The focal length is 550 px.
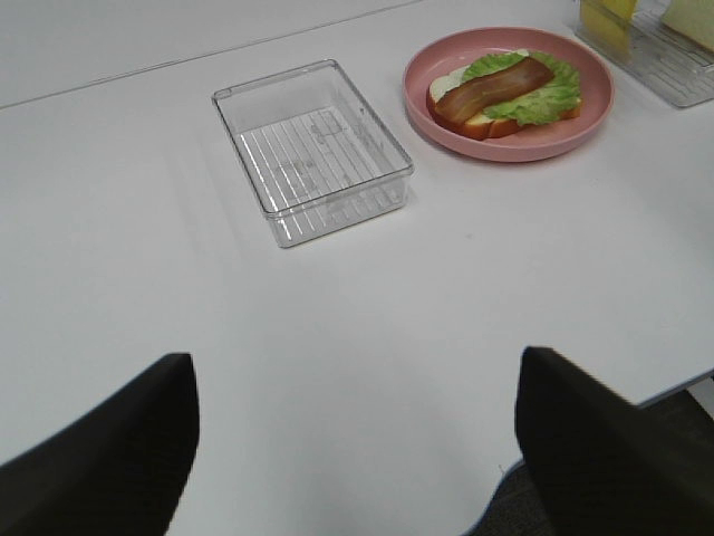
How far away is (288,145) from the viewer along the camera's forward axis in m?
0.56

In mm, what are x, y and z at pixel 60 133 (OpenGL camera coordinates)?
(-313, 117, -592)

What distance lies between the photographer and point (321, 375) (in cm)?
39.1

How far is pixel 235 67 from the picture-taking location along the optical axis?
2.171ft

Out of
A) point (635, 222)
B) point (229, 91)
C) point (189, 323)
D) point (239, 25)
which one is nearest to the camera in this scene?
point (189, 323)

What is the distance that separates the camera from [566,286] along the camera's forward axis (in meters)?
0.43

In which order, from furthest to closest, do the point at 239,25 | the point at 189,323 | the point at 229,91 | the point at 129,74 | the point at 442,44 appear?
the point at 239,25 → the point at 129,74 → the point at 442,44 → the point at 229,91 → the point at 189,323

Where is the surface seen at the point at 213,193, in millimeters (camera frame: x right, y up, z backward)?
(-134, 47, -521)

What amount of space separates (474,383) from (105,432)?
327 mm

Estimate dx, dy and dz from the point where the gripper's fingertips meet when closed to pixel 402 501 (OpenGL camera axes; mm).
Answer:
(29, -124, -213)

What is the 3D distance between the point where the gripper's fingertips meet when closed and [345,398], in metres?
0.27

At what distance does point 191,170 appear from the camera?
0.54 metres

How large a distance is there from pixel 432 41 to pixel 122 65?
37.9 centimetres

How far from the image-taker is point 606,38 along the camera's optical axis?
62.6 cm

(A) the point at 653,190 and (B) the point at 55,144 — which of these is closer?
(A) the point at 653,190

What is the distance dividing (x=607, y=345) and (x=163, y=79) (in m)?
0.55

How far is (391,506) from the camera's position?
333mm

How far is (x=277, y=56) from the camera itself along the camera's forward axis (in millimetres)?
672

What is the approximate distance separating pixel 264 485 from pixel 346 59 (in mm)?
488

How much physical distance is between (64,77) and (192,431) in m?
0.68

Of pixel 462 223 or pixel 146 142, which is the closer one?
pixel 462 223

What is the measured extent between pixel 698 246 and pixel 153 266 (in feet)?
1.47

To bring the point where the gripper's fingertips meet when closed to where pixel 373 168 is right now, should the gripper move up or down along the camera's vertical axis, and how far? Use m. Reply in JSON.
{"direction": "up", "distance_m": 0.105}

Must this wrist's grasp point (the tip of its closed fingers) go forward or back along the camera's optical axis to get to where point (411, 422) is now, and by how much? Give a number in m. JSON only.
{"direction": "forward", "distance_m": 0.245}

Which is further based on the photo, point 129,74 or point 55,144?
point 129,74

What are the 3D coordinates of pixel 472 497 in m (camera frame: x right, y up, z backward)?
(0.071, -0.153, -0.334)

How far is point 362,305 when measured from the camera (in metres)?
0.43
